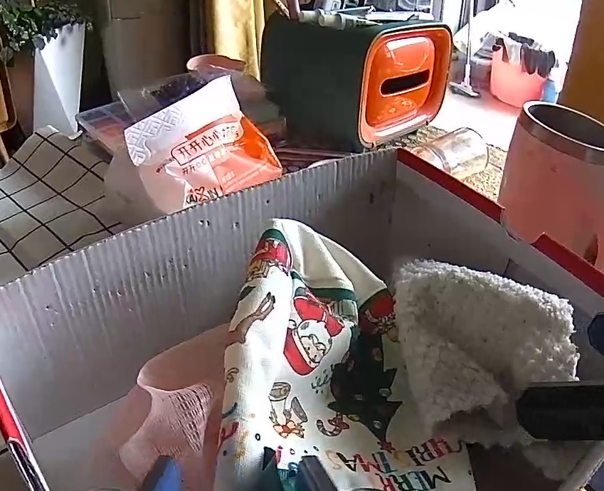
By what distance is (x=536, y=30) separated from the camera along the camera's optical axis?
252.7cm

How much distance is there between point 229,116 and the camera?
0.439 meters

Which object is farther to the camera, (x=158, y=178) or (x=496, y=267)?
(x=158, y=178)

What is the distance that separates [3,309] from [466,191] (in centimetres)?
26.0

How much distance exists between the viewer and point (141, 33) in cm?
160.9

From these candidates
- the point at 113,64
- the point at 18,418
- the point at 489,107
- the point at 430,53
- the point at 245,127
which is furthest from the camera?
the point at 489,107

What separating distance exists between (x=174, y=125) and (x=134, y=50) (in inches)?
56.63

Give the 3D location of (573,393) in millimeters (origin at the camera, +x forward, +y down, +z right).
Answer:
(186, 53, 109)

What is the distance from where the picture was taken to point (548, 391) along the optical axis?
0.198 meters

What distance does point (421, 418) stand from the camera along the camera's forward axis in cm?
23.0

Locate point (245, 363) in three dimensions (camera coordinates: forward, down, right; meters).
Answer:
(0.189, 0.043, -0.020)

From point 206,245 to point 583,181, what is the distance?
0.849ft

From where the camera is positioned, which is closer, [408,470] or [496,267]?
[408,470]

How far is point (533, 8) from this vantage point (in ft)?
8.362

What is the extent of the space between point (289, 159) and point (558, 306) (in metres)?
0.367

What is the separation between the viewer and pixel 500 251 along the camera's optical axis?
299mm

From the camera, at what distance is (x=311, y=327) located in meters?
0.234

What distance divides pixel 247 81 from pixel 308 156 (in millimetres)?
104

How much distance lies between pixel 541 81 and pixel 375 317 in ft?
8.279

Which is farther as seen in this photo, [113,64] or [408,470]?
[113,64]

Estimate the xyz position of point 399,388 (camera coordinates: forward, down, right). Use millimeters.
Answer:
(245, 67, 47)

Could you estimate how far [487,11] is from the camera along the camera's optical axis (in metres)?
2.549

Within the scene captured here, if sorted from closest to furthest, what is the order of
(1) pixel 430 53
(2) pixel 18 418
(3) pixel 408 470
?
(3) pixel 408 470
(2) pixel 18 418
(1) pixel 430 53
